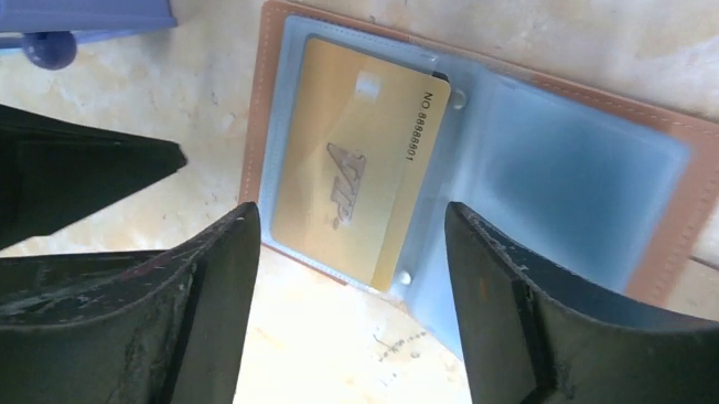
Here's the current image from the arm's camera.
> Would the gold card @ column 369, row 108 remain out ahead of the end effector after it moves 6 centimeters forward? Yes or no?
no
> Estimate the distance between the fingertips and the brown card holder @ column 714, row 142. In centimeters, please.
10.7 centimeters
